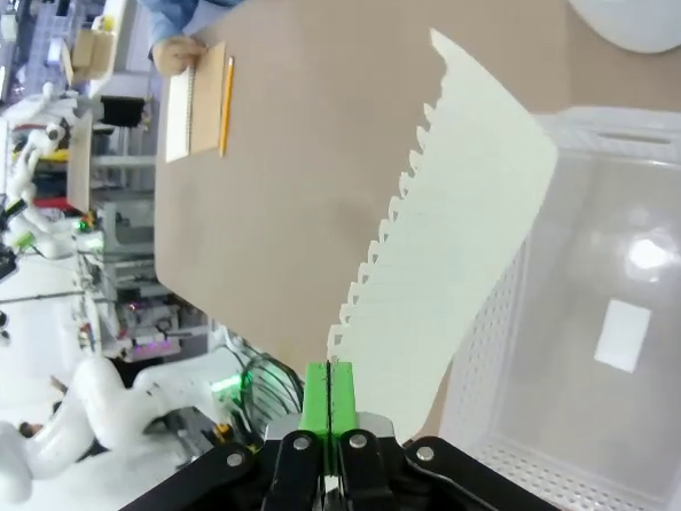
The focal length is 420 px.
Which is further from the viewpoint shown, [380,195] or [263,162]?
[263,162]

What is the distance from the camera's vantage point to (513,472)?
29.9cm

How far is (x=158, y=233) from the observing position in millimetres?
978

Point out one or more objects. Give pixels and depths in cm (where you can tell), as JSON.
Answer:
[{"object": "basket", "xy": [657, 194], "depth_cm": 23.6}, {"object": "paper", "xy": [452, 230]}]

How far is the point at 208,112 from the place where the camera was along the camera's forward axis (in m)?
0.730

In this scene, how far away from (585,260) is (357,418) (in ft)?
0.837

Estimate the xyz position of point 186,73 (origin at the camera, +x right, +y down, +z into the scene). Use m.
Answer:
(-0.331, -0.396, 0.803)

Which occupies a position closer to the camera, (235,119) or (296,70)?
(296,70)

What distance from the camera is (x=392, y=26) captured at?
1.322 feet

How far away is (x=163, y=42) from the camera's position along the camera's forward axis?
2.364 ft

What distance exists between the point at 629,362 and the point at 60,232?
8.967 feet

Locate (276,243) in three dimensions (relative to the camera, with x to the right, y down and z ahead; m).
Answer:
(-0.090, -0.017, 0.585)

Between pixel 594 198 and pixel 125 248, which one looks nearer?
pixel 594 198

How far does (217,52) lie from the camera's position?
2.292 feet

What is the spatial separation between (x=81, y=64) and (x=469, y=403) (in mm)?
1990

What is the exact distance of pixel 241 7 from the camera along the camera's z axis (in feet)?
2.077

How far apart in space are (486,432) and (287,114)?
1.516ft

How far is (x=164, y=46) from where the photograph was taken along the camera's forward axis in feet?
2.359
